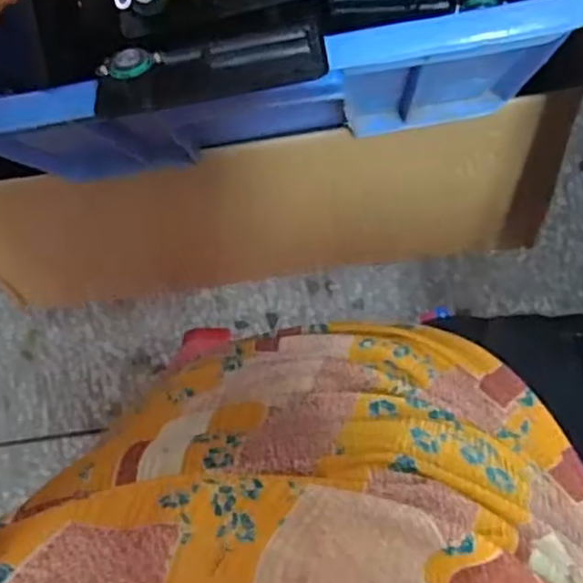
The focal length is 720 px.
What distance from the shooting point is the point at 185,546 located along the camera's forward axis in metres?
0.20

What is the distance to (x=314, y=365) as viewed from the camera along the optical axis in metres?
0.40

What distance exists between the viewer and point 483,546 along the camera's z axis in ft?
0.86

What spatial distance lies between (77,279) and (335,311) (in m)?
0.41

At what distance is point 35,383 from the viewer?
1033 millimetres

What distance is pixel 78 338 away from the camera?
3.384 ft

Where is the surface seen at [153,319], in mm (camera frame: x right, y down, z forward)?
(-200, 38, 1020)

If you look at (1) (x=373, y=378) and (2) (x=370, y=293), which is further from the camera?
(2) (x=370, y=293)

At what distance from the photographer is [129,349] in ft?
3.37

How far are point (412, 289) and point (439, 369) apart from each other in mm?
599

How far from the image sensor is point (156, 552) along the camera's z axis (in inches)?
7.71

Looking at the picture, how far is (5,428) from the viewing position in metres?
1.03

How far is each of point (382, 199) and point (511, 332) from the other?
21.6cm

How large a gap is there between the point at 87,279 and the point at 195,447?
0.44 m

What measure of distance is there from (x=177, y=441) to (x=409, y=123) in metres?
0.30

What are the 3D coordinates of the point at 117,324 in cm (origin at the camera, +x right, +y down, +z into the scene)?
(-25.3, 4.6, 102.5)

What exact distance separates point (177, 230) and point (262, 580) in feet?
1.69

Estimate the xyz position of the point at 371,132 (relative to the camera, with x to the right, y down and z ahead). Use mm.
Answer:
(57, -118, 527)

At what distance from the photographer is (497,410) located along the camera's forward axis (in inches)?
15.39
